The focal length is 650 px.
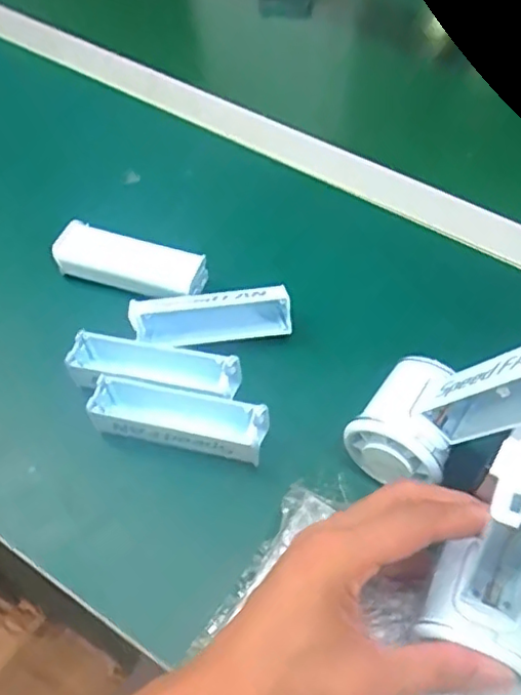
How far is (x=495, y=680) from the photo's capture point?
26.7cm

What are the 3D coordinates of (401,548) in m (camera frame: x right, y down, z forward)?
(0.060, 0.086, 0.274)

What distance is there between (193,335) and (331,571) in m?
0.208

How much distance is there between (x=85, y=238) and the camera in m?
0.461

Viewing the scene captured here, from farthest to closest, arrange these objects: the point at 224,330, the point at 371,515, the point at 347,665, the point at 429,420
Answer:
the point at 224,330 → the point at 429,420 → the point at 371,515 → the point at 347,665

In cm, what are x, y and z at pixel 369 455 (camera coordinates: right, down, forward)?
(6.1, 6.1, 36.0)

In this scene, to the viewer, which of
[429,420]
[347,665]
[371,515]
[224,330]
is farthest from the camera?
[224,330]

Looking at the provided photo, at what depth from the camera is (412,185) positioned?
2.184 ft

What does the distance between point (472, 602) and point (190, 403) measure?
190 millimetres

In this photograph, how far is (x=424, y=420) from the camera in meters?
0.334

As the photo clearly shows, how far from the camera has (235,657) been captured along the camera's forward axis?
0.269 m

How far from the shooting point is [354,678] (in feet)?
0.839

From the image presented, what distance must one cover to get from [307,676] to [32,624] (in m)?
0.483

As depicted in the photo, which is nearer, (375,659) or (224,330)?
(375,659)

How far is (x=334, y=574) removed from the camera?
0.269 m

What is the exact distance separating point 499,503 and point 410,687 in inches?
3.96

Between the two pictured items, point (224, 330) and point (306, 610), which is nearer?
point (306, 610)

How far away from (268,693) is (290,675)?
12 mm

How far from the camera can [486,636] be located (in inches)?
10.74

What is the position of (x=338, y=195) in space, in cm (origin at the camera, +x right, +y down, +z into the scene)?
(8.3, -16.0, 69.0)

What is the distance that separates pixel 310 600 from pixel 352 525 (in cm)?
3.8

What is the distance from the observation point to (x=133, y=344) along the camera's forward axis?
40.8cm

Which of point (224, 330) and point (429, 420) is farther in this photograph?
point (224, 330)
